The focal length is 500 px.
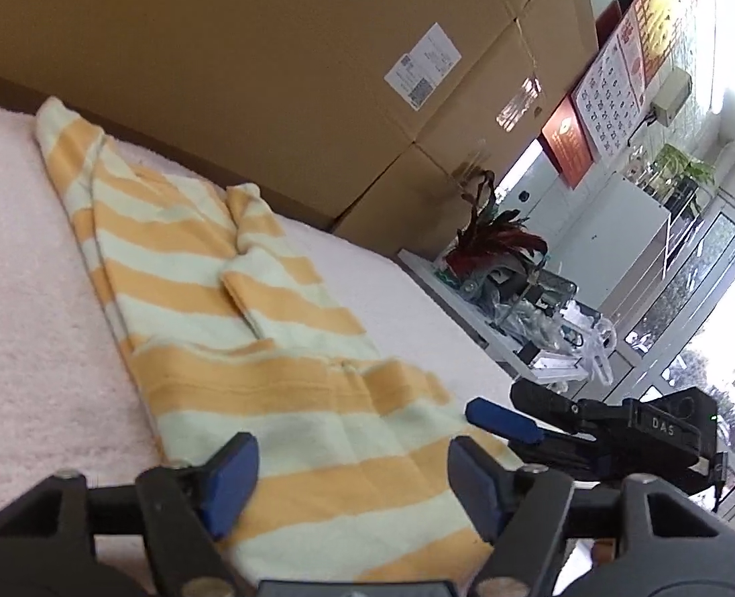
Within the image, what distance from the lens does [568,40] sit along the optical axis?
0.676m

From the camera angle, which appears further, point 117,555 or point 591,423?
point 591,423

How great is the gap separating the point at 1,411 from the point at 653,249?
150.0cm

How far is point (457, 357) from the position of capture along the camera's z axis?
1.604ft

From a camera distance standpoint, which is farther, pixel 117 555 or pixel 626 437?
pixel 626 437

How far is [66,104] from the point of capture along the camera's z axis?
1.053 feet

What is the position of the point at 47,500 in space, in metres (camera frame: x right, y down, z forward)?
(-0.060, 0.037, 0.074)

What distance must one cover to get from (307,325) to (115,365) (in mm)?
129

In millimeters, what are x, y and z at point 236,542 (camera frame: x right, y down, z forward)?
(-37, 68, 125)

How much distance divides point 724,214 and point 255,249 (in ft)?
8.093

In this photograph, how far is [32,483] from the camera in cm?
11.0

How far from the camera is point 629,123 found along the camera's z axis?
1031 mm

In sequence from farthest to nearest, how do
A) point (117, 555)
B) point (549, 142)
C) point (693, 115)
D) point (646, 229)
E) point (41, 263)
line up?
1. point (693, 115)
2. point (646, 229)
3. point (549, 142)
4. point (41, 263)
5. point (117, 555)

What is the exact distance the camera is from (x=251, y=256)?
0.280 meters

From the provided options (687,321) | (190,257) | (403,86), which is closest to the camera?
(190,257)

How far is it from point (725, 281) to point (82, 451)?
252.2 centimetres

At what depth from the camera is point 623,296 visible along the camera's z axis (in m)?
1.388

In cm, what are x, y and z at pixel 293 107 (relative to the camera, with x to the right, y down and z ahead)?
(-7.2, -18.8, 46.4)

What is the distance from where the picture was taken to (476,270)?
778mm

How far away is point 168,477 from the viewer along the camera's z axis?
97mm

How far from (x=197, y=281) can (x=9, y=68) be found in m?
0.237

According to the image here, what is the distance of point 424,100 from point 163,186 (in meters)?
0.345
